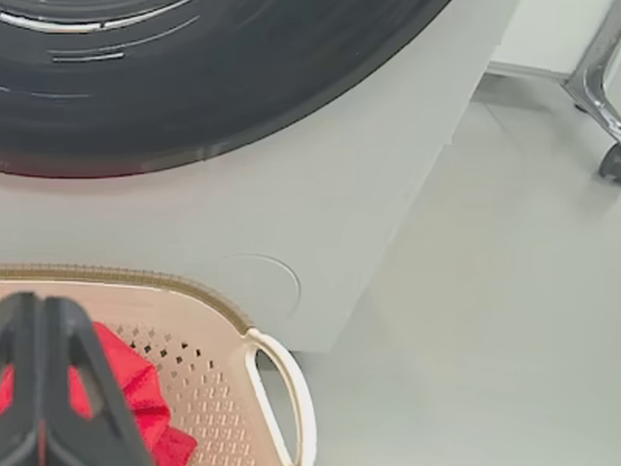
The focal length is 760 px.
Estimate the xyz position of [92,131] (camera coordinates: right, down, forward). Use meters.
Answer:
(-0.124, -0.058, 0.437)

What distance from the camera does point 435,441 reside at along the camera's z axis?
710 millimetres

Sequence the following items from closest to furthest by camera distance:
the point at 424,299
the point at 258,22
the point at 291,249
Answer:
1. the point at 258,22
2. the point at 291,249
3. the point at 424,299

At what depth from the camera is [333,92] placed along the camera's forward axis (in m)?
0.46

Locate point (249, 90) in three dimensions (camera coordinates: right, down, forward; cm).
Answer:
(-3.4, -8.0, 44.6)

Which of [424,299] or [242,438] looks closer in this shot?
[242,438]

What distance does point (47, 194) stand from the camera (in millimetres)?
504

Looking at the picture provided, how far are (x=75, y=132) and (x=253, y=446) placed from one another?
0.23 meters

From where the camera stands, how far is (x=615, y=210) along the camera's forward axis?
1131 millimetres

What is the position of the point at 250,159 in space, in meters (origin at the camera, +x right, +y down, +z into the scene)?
(-0.039, -0.048, 0.532)

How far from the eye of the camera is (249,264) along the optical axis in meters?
0.60

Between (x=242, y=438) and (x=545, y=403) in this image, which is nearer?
(x=242, y=438)

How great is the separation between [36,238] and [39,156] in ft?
0.36

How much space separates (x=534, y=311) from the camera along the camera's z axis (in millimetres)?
906

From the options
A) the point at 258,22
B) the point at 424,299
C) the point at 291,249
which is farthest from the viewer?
the point at 424,299

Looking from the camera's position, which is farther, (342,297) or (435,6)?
(342,297)

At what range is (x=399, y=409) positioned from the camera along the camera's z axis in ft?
2.38

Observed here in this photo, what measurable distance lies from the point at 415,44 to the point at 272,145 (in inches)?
4.19

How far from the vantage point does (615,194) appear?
3.825 ft

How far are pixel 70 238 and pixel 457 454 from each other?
1.237ft

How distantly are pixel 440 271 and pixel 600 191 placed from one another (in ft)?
1.18

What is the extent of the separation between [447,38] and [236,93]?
0.14 metres

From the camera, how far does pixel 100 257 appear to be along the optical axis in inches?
21.90
